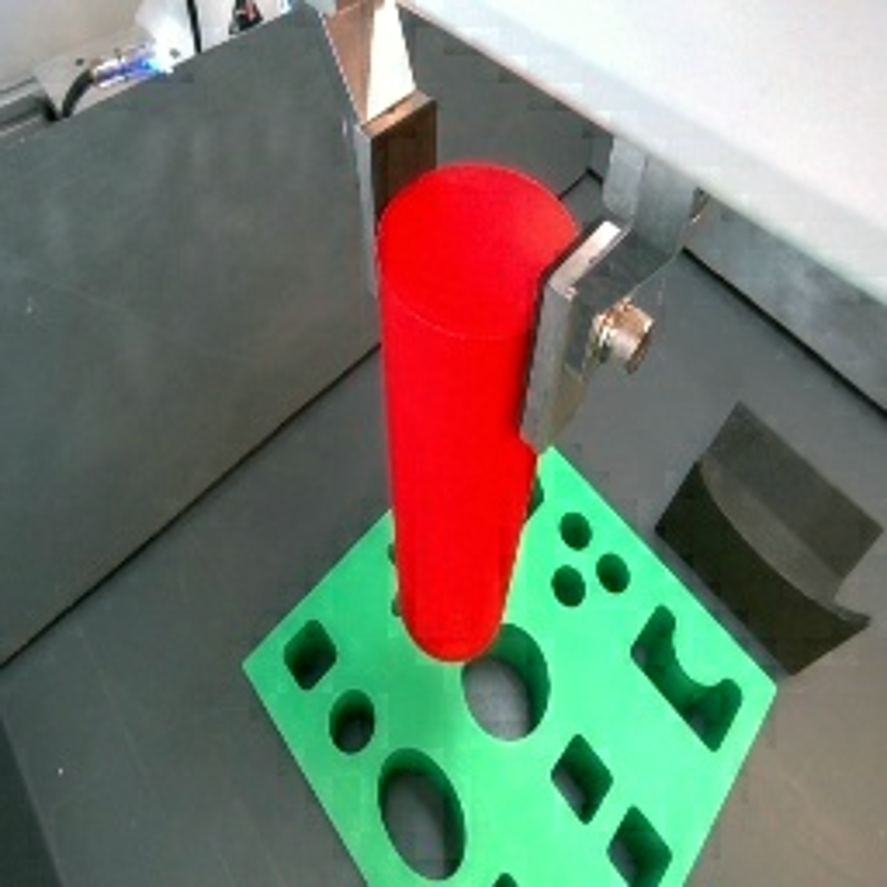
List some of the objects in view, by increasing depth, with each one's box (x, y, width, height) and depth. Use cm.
green board with holes: [246, 450, 530, 437]; 31.6 cm
black curved block: [658, 405, 222, 267]; 42.7 cm

